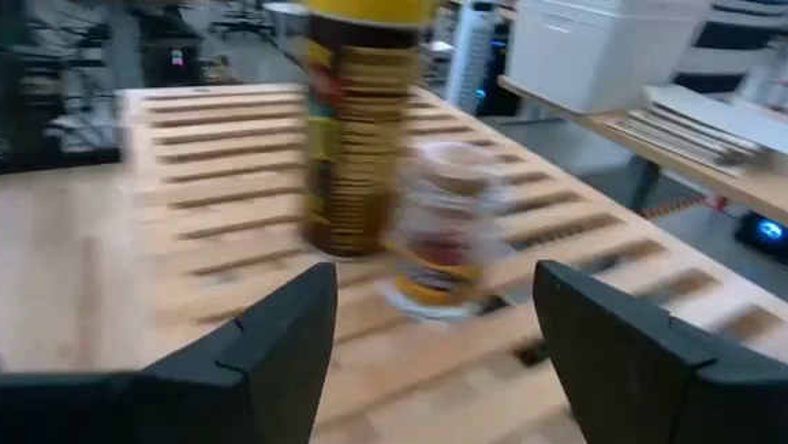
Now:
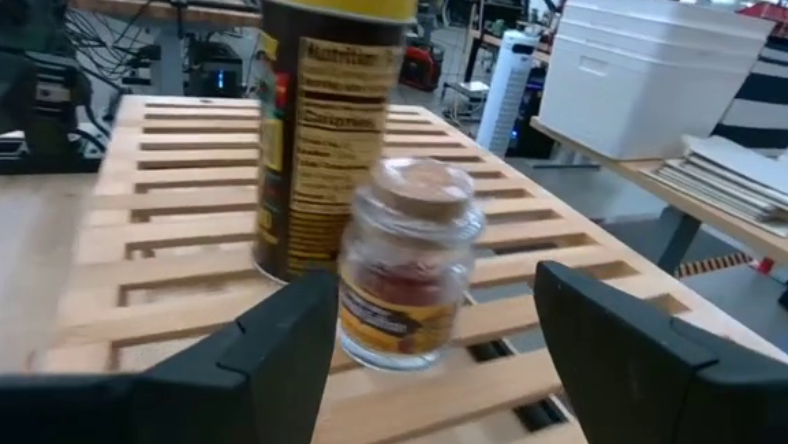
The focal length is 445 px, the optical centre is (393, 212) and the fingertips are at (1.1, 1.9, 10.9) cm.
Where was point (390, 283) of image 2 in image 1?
[438, 249]
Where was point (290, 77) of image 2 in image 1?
[336, 80]
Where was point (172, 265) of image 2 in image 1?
[226, 250]
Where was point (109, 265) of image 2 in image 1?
[170, 256]
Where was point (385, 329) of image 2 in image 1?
[432, 286]
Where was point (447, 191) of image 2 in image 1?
[478, 170]
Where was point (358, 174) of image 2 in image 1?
[393, 158]
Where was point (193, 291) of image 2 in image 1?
[256, 270]
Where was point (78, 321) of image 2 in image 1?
[163, 306]
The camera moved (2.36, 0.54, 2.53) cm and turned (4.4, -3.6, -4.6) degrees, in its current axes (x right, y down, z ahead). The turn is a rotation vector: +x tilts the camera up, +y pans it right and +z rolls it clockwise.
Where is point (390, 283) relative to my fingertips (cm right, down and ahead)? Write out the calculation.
Match in image 1: (438, 249)
Lens distortion: small
Without the rotation = (438, 249) rotated by (-4.4, 3.6, 4.6) degrees = (462, 289)
Disparity in x = 462 - 390 = 72 px
Pixels from centre = 462 - 393 = 69 px
Depth = (focal length * move right - pixels from centre * move ahead) / disparity = (445 * 2.36 - 69 * 2.53) / 72 = (1050.2 - 174.57) / 72 = 875.63 / 72 = 12.2 cm
Right of the camera = (x - centre x) * depth / focal length = (390 - 393) * 12.2 / 445 = -0.1 cm
Down from the camera = (y - centre y) * depth / focal length = (283 - 212) * 12.2 / 445 = 1.9 cm
Offset = (right, down, depth) - fingertips = (-0.1, 1.9, 12.2) - (1.1, 1.9, 10.9) = (-1.2, 0.0, 1.3) cm
Would the fingertips close on that exact spot? maybe
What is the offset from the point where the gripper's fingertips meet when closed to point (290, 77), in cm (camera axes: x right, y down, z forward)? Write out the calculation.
Match in image 1: (336, 80)
Lens distortion: small
Without the rotation = (336, 80) rotated by (-4.4, 3.6, 4.6) degrees = (374, 114)
Disparity in x = 374 - 290 = 84 px
Pixels from centre = 374 - 393 = -19 px
Depth = (focal length * move right - pixels from centre * move ahead) / disparity = (445 * 2.36 - (-19) * 2.53) / 84 = (1050.2 - (-48.07)) / 84 = 1098.27 / 84 = 13.1 cm
Right of the camera = (x - centre x) * depth / focal length = (290 - 393) * 13.1 / 445 = -3.0 cm
Down from the camera = (y - centre y) * depth / focal length = (77 - 212) * 13.1 / 445 = -4.0 cm
Offset = (right, down, depth) - fingertips = (-3.0, -4.0, 13.1) - (1.1, 1.9, 10.9) = (-4.1, -5.9, 2.2) cm
Would the fingertips close on that exact spot? no
